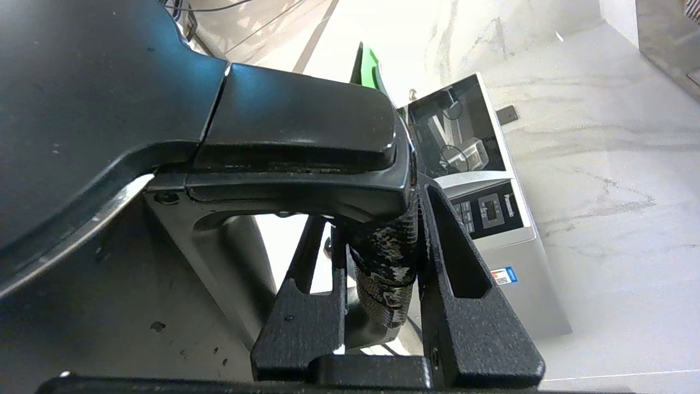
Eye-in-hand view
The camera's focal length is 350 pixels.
Estimate the camera's range to point x=642, y=75. Report lengths in m. Answer in a sentence.
Along the camera's viewing axis, point x=642, y=75 is 1.012 meters out.
How much distance separates the camera from point x=659, y=68 (m)? Answer in a sentence.
Point x=659, y=68 sits 0.978 meters from the camera.
When you look at this picture and think about how far things are from the camera, which would you say is nearer, point x=221, y=41 or point x=463, y=119? Answer in a sentence.
Of the two, point x=221, y=41 and point x=463, y=119, the one nearest the camera is point x=463, y=119.
Point x=269, y=44 vs point x=682, y=279: is the first one farther from the camera?
Yes.
